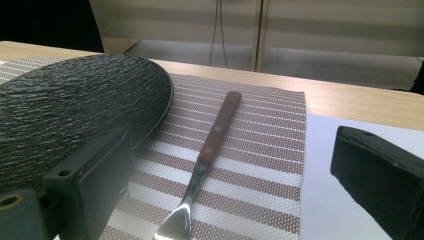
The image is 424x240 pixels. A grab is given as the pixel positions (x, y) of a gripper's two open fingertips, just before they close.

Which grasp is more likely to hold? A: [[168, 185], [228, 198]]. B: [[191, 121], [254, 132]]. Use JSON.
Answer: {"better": "B", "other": "misses"}

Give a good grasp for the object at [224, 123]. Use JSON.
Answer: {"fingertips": [[204, 123], [239, 130]]}

